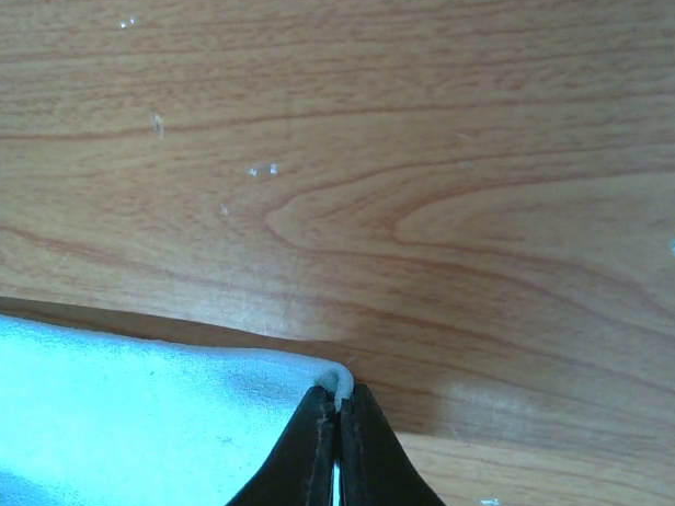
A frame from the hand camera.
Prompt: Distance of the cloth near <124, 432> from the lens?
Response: About 10.6 cm

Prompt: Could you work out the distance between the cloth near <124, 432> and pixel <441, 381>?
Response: About 7.9 cm

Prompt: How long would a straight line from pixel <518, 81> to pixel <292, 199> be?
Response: About 4.6 cm

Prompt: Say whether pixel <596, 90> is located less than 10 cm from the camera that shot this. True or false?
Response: True

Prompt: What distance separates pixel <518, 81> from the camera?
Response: About 7.3 cm

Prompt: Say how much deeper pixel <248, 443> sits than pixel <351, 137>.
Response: About 2.1 cm

